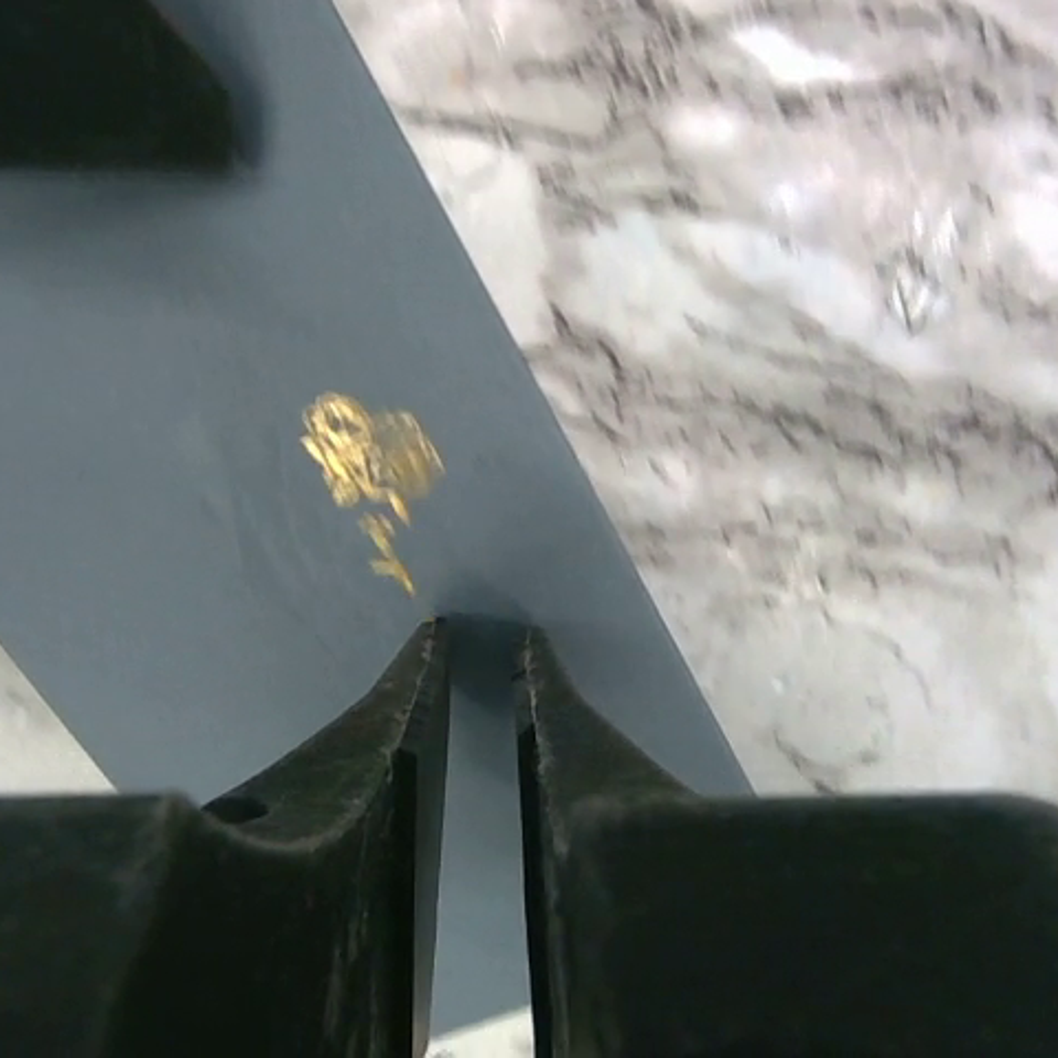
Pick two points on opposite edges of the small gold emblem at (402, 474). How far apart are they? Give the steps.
Physical size: about 1.8 cm
Edges: (347, 506), (438, 455)
Apparent size = sqrt((438 - 347)^2 + (506 - 455)^2) = 104 px
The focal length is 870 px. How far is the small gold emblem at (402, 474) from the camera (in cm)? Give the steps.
Depth = focal length * physical size / apparent size = 870 * 1.8 / 104 = 15.1 cm
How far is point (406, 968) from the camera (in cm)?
8.7
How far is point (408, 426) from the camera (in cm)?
14.1
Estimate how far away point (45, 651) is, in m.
0.161
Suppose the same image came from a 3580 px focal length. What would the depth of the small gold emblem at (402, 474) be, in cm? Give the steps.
Depth = focal length * physical size / apparent size = 3580 * 1.8 / 104 = 62.0 cm
